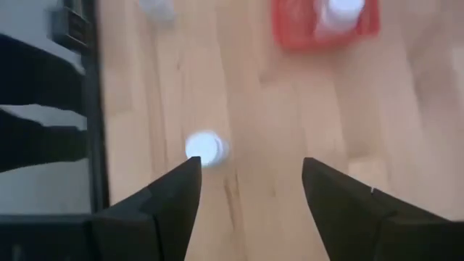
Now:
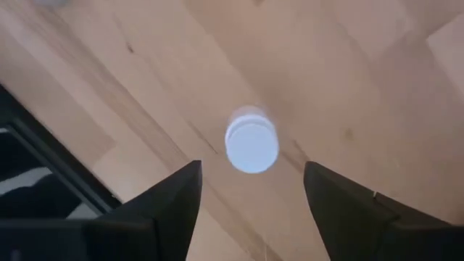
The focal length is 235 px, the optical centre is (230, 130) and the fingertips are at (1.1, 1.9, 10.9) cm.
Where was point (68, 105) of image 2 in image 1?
[124, 79]
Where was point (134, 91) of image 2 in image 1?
[164, 91]
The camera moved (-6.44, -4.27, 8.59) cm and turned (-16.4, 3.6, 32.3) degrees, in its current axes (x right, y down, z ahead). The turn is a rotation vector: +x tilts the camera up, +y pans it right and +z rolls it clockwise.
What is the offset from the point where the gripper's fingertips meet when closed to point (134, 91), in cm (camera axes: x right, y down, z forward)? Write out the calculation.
Match in image 1: (164, 91)
Lens distortion: small
With the camera's turn undone = (164, 91) rotated by (16.4, -3.6, -32.3) degrees = (112, 70)
Disparity in x = 112 − 134 = -22 px
Pixels from centre = 112 − 230 = -118 px
Depth = (focal length × move right − pixels from centre × move ahead) / disparity = (235 × (-6.44) − (-118) × 8.59) / (-22) = (-1513.4 − (-1013.62)) / (-22) = -499.78 / (-22) = 22.7 cm
Right of the camera = (x − centre x) × depth / focal length = (134 − 230) × 22.7 / 235 = -9.3 cm
Down from the camera = (y − centre y) × depth / focal length = (91 − 130) × 22.7 / 235 = -3.8 cm
From the fingertips = (right, down, depth) − fingertips = (-9.3, -3.8, 22.7) − (1.1, 1.9, 10.9) = (-10.4, -5.7, 11.8) cm
If I closed now, would that point be between the fingertips? no
